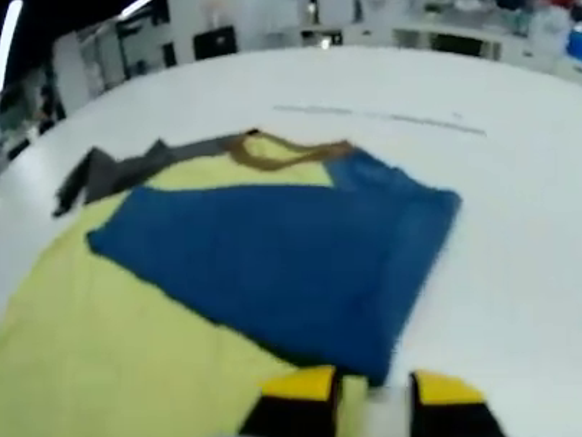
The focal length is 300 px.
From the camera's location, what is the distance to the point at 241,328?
5.84 inches

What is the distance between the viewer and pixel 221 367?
134mm

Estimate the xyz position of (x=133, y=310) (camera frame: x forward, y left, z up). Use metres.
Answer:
(0.175, 0.107, -0.057)

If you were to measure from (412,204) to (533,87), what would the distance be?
1.402 ft

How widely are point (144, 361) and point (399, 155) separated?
0.247 metres

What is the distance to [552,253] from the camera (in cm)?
13.2

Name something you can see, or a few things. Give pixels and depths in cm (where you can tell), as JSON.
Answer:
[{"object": "yellow T-shirt", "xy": [110, 390]}, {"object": "blue sleeve", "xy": [275, 260], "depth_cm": 17.9}]

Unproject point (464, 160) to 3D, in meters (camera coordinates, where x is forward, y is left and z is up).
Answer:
(0.224, -0.145, 0.051)

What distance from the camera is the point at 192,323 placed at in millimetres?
158

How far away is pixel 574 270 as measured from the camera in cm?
11.7

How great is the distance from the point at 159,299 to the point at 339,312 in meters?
0.114

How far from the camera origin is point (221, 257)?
0.628ft

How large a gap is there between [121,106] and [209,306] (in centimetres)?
88.8

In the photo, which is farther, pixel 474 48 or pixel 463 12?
pixel 463 12

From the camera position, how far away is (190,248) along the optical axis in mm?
204

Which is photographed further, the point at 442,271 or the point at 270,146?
the point at 270,146

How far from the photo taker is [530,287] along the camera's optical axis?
12.1cm

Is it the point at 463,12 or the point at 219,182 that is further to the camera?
the point at 463,12
